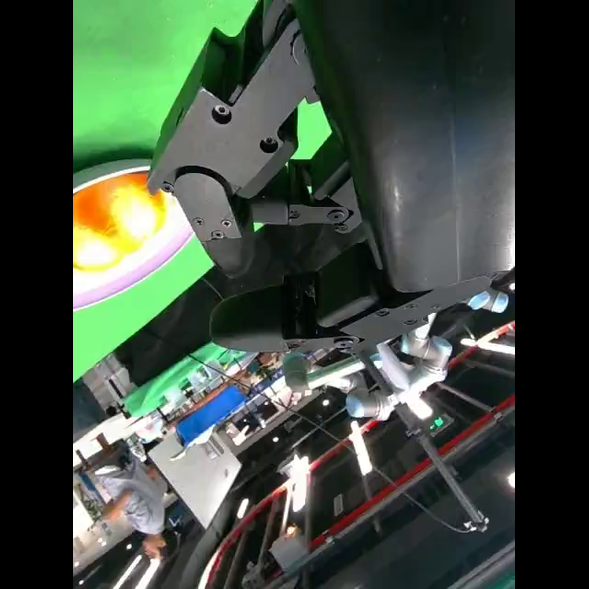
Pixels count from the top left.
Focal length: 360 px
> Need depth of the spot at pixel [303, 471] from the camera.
574 cm
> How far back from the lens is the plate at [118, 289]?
41 cm
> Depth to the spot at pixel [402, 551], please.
346 cm
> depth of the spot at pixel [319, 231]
108 cm
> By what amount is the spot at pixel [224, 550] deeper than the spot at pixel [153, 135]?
488 cm
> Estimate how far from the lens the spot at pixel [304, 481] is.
554 cm
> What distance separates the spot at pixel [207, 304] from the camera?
106 cm
